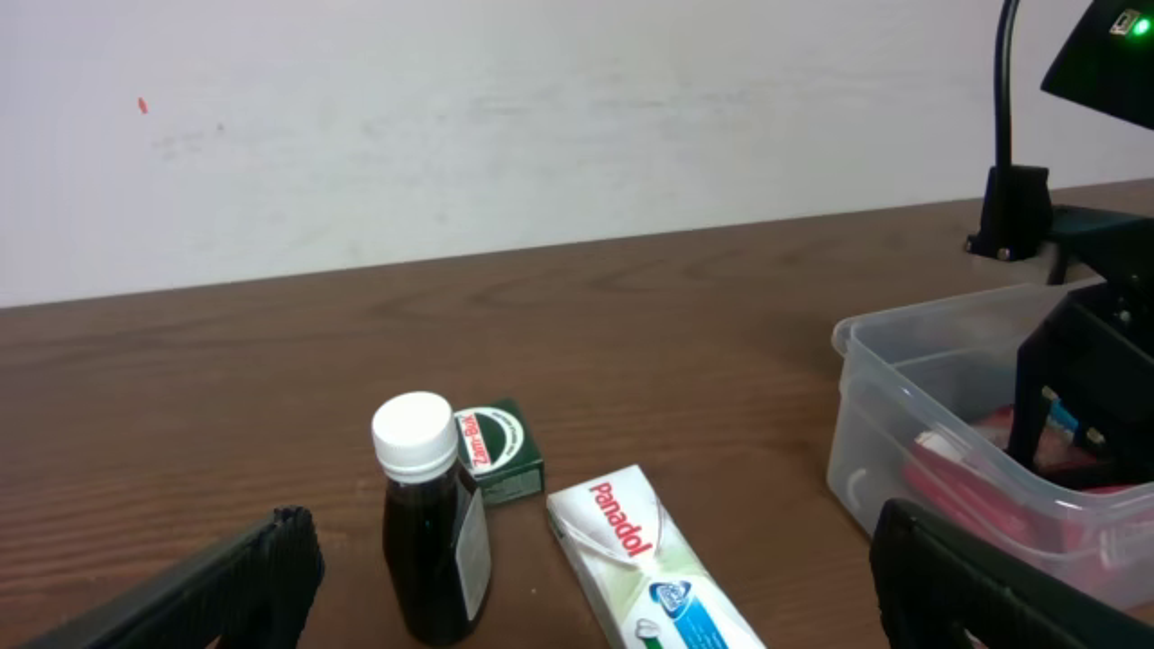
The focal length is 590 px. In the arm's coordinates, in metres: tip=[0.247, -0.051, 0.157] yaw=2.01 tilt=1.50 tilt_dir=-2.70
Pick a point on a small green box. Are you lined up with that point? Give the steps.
Small green box: at (502, 460)
Spot straight below the gripper: below the picture
Offset right in the picture ≈ -0.042 m
Offset up in the picture ≈ 0.170 m
Picture right, in the arm's axes = (cos(yaw), sin(yaw)) = (cos(2.01), sin(2.01)) = (-0.425, 0.905)
Picture up, in the arm's axes = (-sin(yaw), cos(yaw)) = (-0.905, -0.425)
Move = offset right × picture right + offset up × picture up = -0.042 × (-0.425, 0.905) + 0.170 × (-0.905, -0.425) = (-0.136, -0.110) m
Target = tip + move = (0.247, -0.051) + (-0.136, -0.110) = (0.111, -0.161) m
Length of the move = √((-0.136)² + (-0.110)²) = 0.175 m
Lined up (within 0.02 m)? 0.175 ≥ 0.02, so no
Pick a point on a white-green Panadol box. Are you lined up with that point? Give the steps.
White-green Panadol box: at (662, 610)
Spot straight below the gripper: below the picture
Offset right in the picture ≈ 0.033 m
Offset up in the picture ≈ 0.077 m
Picture right, in the arm's axes = (cos(yaw), sin(yaw)) = (cos(2.01), sin(2.01)) = (-0.425, 0.905)
Picture up, in the arm's axes = (-sin(yaw), cos(yaw)) = (-0.905, -0.425)
Move = offset right × picture right + offset up × picture up = 0.033 × (-0.425, 0.905) + 0.077 × (-0.905, -0.425) = (-0.084, -0.003) m
Target = tip + move = (0.247, -0.051) + (-0.084, -0.003) = (0.163, -0.054) m
Length of the move = √((-0.084)² + (-0.003)²) = 0.084 m
Lined up (within 0.02 m)? 0.084 ≥ 0.02, so no
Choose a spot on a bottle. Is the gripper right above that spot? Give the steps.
Bottle: at (435, 538)
Spot straight below the gripper: below the picture
Offset right in the picture ≈ -0.053 m
Offset up in the picture ≈ 0.084 m
Picture right, in the arm's axes = (cos(yaw), sin(yaw)) = (cos(2.01), sin(2.01)) = (-0.425, 0.905)
Picture up, in the arm's axes = (-sin(yaw), cos(yaw)) = (-0.905, -0.425)
Move = offset right × picture right + offset up × picture up = -0.053 × (-0.425, 0.905) + 0.084 × (-0.905, -0.425) = (-0.053, -0.084) m
Target = tip + move = (0.247, -0.051) + (-0.053, -0.084) = (0.194, -0.135) m
Length of the move = √((-0.053)² + (-0.084)²) = 0.099 m
Lined up (within 0.02 m)? 0.099 ≥ 0.02, so no
